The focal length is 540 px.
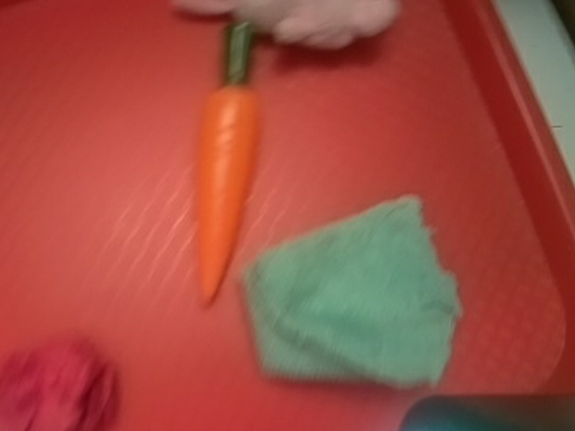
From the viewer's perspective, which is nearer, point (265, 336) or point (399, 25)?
point (265, 336)

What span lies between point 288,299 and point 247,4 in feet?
0.462

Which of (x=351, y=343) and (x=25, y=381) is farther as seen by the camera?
(x=351, y=343)

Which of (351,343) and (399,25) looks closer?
(351,343)

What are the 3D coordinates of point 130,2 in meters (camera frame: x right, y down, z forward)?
(-0.081, -0.113, 0.275)

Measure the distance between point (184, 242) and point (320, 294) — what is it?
0.067 metres

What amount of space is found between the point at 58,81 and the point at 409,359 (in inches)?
8.39

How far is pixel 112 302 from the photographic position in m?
0.239

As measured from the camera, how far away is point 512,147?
280 mm

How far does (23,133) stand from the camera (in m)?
0.252

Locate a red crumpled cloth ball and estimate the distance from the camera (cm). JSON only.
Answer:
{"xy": [57, 393], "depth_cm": 19.9}

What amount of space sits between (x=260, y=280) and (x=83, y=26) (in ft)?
0.533

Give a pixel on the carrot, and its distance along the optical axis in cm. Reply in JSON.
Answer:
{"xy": [228, 165], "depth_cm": 24.4}

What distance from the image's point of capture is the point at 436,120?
0.928 feet

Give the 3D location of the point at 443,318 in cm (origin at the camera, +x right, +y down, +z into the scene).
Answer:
(6.8, 4.5, 24.6)

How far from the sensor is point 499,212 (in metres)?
0.276

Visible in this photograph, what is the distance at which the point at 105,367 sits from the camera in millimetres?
218

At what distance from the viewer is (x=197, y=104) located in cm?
26.8

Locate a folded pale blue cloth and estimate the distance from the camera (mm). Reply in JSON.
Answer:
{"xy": [354, 294], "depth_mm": 243}

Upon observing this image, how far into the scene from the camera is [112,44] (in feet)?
0.882
